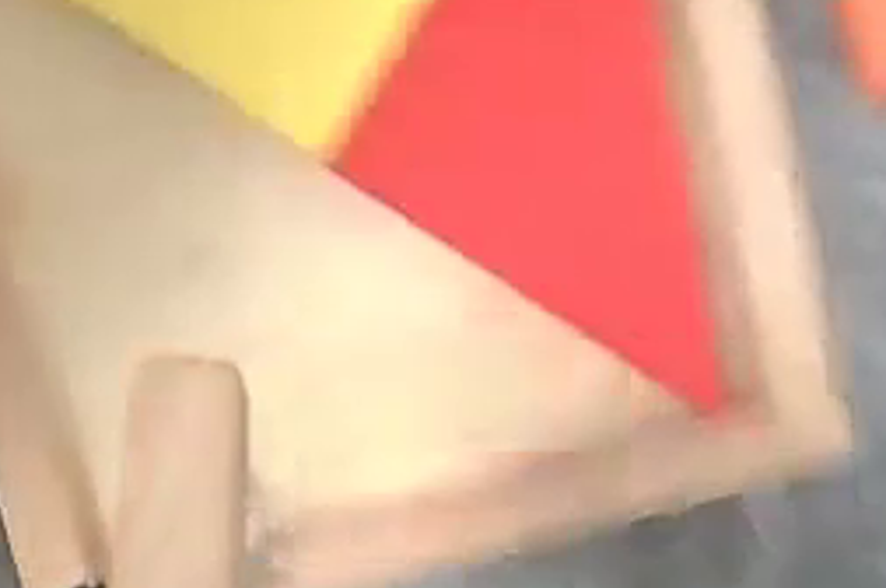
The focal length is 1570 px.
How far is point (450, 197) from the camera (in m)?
0.226
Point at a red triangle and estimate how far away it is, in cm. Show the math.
Position in the image: (523, 131)
Endpoints: (356, 132), (666, 74)
Size in the image = √((666 - 356)² + (132 - 74)²) = 315 px
Real size ≈ 4.6 cm
Distance from the camera = focal length × real size / size in the image = 1570 × 4.6 / 315 = 22.9 cm
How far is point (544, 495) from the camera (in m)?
0.236
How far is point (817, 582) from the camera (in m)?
0.244
